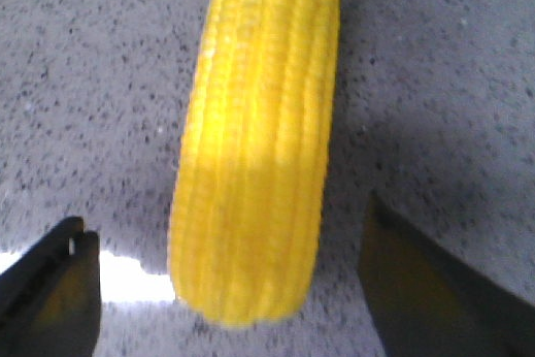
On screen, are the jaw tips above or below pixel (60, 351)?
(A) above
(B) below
A
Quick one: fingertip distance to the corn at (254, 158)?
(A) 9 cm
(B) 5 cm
B
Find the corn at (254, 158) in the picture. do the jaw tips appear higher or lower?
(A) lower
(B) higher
A
